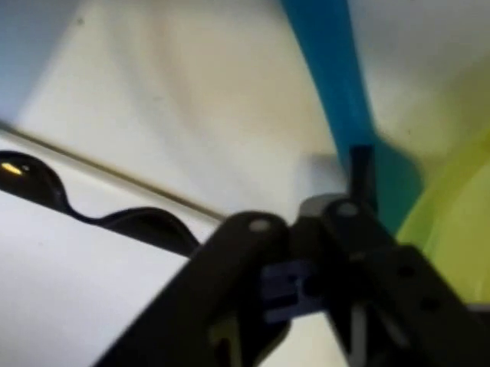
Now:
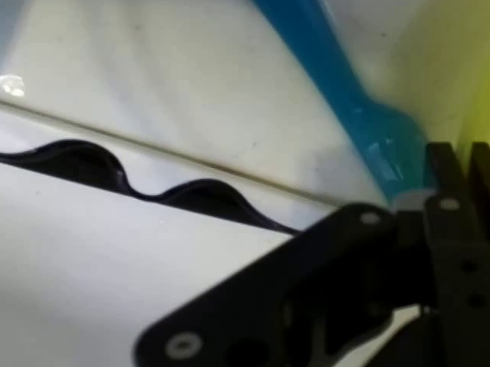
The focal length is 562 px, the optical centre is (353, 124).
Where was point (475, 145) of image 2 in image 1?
on the gripper
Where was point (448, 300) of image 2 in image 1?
on the gripper
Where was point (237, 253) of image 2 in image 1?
hidden
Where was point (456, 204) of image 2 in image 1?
on the gripper
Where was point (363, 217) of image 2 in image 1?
on the gripper
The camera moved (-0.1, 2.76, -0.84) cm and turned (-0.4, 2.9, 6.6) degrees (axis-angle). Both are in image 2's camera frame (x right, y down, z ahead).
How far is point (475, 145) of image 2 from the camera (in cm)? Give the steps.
In image 1: it moves with the camera, so can't triangulate
Estimated depth ≈ 16.3 cm
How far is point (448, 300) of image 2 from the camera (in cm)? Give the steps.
In image 1: it moves with the camera, so can't triangulate
Estimated depth ≈ 8.8 cm
